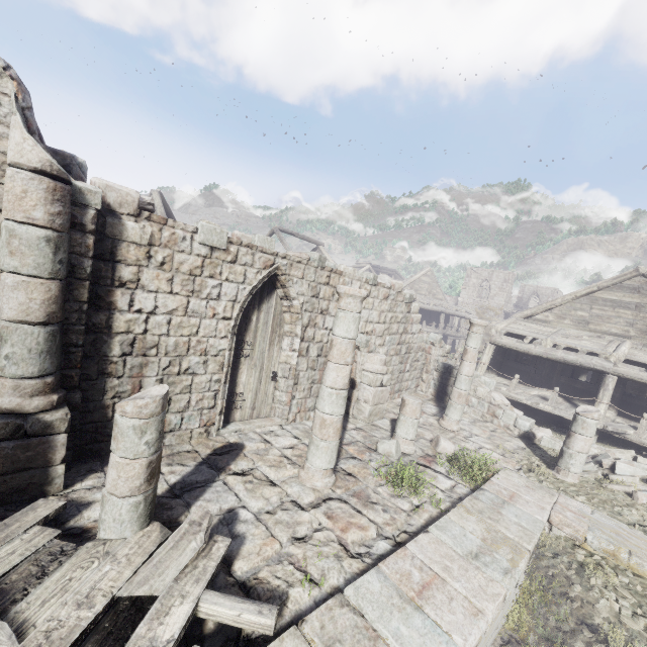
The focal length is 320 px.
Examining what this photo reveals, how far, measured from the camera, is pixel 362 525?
5.54m

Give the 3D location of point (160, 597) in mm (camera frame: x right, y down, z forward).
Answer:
(-1646, 2767, 3262)

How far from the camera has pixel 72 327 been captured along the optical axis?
5039 mm

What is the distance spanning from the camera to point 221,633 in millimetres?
3529

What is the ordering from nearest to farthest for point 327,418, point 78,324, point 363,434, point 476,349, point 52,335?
point 52,335, point 78,324, point 327,418, point 363,434, point 476,349

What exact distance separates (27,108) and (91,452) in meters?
5.45

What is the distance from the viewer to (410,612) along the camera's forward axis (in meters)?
3.83

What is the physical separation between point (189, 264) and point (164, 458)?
3856 mm

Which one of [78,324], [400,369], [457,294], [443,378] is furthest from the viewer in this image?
[457,294]

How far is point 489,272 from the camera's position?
4500 cm

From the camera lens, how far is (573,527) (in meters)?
6.63

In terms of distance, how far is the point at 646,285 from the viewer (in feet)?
44.2

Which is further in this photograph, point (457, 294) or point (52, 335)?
point (457, 294)

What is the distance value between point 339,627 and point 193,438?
490 cm

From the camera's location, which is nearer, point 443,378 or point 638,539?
point 638,539

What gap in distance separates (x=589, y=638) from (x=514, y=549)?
4.16 feet

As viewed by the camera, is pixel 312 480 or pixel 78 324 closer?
pixel 78 324

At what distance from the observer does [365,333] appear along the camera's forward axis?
1089 cm

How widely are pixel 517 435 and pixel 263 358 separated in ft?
34.0

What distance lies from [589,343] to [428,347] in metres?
6.58

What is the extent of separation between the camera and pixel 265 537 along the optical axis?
16.1 feet

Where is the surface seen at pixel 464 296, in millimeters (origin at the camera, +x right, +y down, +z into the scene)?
(20516, -3897, 47062)

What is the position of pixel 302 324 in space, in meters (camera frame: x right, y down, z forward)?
(-0.56, 0.01, 8.79)
